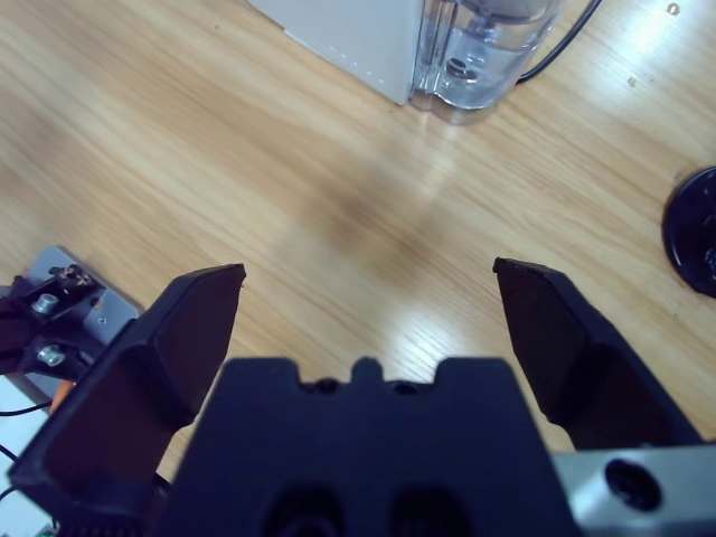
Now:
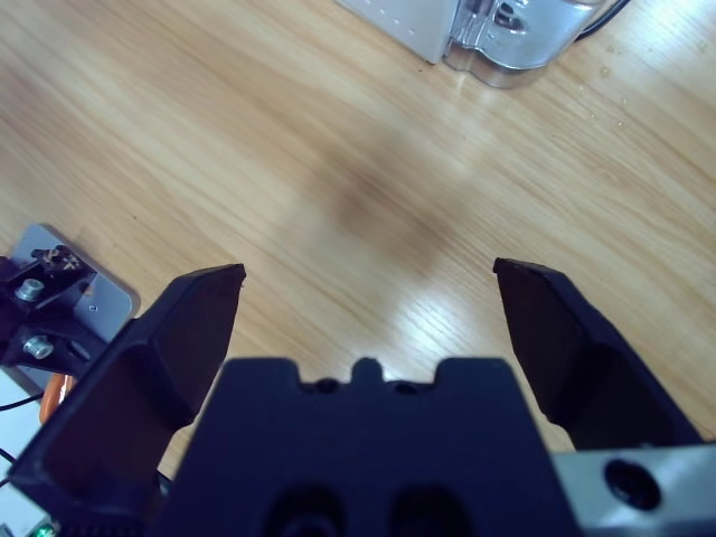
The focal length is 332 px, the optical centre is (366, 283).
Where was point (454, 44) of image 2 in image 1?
[417, 90]
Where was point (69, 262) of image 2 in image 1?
[82, 279]
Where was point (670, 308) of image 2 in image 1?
[619, 306]
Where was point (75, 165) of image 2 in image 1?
[90, 194]
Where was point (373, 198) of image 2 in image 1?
[354, 218]
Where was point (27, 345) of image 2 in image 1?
[41, 353]
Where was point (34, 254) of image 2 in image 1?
[51, 271]
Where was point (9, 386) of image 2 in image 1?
[13, 395]
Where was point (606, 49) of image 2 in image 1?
[548, 88]
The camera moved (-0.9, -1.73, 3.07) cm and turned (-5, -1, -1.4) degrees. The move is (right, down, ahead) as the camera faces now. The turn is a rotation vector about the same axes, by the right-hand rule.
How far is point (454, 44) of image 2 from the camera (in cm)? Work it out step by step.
In image 1: (417, 90)
Lens distortion: small
Corrected for the turn = (417, 90) rotated by (5, 1, 1.4) degrees = (431, 50)
Disparity in x = 431 - 454 = -23 px
Pixels from centre = 431 - 366 = 65 px
Depth = (focal length * move right - pixels from centre * move ahead) / disparity = (332 * (-0.9) - 65 * 3.07) / (-23) = (-298.8 - 199.55) / (-23) = -498.35 / (-23) = 21.7 cm
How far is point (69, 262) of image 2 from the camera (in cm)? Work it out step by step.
In image 1: (82, 279)
Lens distortion: small
Corrected for the turn = (82, 279) rotated by (5, 1, 1.4) degrees = (91, 243)
Disparity in x = 91 - 69 = 22 px
Pixels from centre = 91 - 366 = -275 px
Depth = (focal length * move right - pixels from centre * move ahead) / disparity = (332 * (-0.9) - (-275) * 3.07) / 22 = (-298.8 - (-844.25)) / 22 = 545.45 / 22 = 24.8 cm
